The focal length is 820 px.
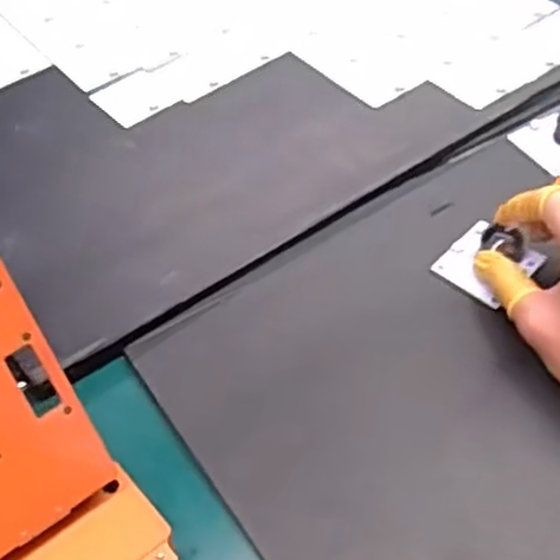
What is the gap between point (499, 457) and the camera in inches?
15.40

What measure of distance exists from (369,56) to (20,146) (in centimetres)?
25.2

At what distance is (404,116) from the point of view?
1.824ft

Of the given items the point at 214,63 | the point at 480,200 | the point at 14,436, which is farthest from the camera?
the point at 214,63

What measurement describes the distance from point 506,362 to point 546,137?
0.628ft

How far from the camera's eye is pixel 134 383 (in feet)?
1.378

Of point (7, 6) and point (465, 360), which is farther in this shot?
point (7, 6)

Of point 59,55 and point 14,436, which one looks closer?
point 14,436

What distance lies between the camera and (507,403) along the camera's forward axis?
41.3 centimetres

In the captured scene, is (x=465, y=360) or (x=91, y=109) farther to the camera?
(x=91, y=109)

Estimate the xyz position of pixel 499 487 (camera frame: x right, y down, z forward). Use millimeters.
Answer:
(99, 95, 379)

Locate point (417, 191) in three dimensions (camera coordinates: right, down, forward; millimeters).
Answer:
(83, -54, 518)

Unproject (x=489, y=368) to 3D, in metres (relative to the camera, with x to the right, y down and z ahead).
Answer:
(0.106, 0.046, 0.431)

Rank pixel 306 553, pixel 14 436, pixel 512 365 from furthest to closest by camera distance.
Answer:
pixel 512 365 → pixel 306 553 → pixel 14 436

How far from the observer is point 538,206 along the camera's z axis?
0.440 metres

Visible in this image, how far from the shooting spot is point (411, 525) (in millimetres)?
372

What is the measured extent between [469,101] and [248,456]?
0.297 metres

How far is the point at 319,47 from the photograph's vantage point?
60.2cm

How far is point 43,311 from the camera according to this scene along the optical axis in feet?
1.402

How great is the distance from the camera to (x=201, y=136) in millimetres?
541

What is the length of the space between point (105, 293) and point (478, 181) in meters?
0.240

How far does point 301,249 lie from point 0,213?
0.584 feet

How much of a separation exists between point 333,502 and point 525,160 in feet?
0.871
